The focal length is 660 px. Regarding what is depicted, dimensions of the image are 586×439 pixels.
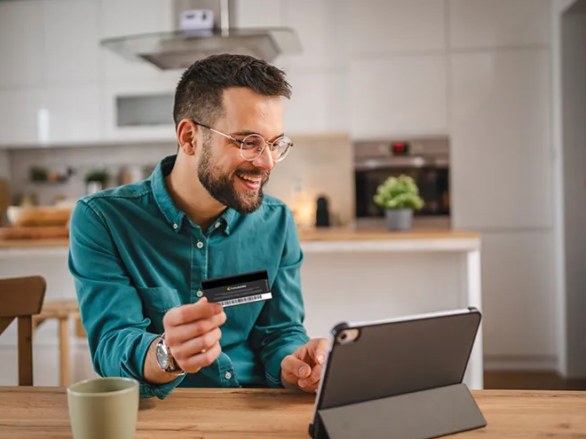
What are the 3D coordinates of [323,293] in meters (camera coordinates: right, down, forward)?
(0.14, 0.35, 3.12)

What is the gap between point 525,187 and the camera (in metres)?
4.18

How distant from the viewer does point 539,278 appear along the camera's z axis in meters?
4.17

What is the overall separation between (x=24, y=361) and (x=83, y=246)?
1.11 ft

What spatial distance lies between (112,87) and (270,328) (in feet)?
11.6

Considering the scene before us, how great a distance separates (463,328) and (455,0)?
3.78 meters

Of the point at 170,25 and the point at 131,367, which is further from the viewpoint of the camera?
the point at 170,25

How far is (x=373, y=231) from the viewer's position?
12.4 feet

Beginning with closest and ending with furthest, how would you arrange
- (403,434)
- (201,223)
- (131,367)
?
1. (403,434)
2. (131,367)
3. (201,223)

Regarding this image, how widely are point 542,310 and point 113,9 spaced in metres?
3.48

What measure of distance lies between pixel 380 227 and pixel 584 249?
1238 mm

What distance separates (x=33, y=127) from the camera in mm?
4693

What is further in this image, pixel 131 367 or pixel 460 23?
pixel 460 23

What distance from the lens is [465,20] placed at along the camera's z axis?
422 cm

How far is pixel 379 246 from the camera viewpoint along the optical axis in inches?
117

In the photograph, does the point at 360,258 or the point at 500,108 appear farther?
the point at 500,108

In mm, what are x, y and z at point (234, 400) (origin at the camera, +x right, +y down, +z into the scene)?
(-92, 285, 1043)

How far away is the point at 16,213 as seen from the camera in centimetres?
318

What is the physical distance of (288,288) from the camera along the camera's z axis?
149 cm

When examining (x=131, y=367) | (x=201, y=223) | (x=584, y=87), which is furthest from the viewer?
(x=584, y=87)

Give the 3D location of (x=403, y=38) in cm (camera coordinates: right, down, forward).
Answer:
(71, -116, 427)

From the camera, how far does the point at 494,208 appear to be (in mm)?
4208

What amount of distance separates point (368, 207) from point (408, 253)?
54.1 inches
